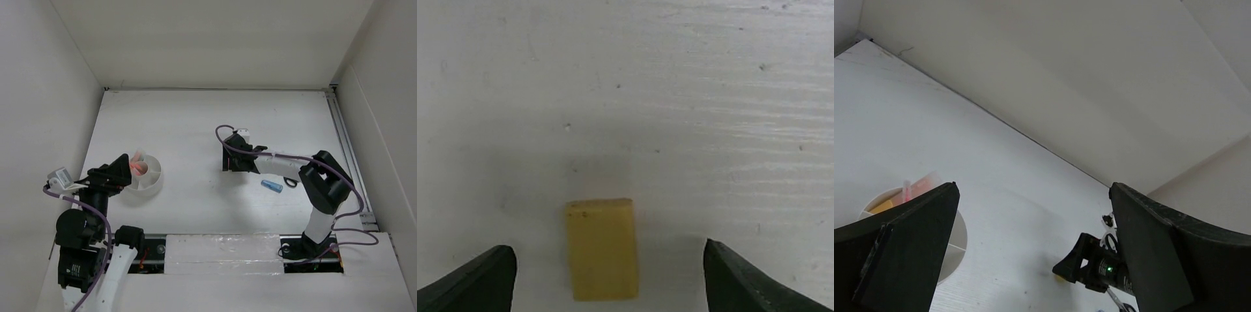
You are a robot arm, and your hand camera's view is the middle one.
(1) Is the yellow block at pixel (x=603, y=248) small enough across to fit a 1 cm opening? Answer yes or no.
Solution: No.
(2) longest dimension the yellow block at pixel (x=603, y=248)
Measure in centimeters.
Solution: 3.4
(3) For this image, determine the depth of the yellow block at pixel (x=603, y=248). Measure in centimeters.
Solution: 14.8
